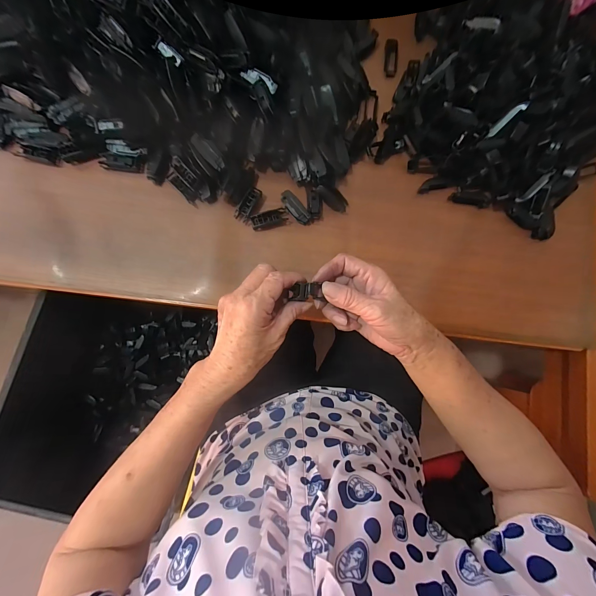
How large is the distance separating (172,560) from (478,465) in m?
0.316

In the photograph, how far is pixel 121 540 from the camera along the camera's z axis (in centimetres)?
26.8

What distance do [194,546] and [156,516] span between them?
0.084 metres

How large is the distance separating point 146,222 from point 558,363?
26.51 inches

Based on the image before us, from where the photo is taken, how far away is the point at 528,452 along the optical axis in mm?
285

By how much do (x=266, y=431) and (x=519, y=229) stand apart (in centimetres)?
45.2

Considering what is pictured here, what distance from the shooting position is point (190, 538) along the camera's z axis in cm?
24.1

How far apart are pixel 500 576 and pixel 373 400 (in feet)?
0.816

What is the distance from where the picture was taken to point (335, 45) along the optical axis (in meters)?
0.395

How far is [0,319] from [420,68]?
50.32 inches

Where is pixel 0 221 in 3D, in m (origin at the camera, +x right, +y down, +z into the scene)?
(-0.371, -0.095, 0.360)

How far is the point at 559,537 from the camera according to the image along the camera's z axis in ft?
0.766

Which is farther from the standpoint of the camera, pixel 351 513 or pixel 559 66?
pixel 559 66

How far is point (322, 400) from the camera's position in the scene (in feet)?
1.394

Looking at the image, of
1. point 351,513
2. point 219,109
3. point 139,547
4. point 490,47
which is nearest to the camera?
point 351,513

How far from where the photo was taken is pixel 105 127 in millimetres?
358

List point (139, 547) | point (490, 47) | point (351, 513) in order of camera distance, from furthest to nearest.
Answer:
1. point (490, 47)
2. point (139, 547)
3. point (351, 513)

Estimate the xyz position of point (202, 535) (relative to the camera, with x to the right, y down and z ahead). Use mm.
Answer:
(-80, 198, 241)

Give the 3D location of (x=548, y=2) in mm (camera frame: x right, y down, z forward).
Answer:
(331, -391, 381)

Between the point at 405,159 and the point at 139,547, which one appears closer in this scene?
the point at 139,547

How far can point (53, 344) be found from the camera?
2.494ft

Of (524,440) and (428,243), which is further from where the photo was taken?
(428,243)

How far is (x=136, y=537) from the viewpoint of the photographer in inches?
10.93
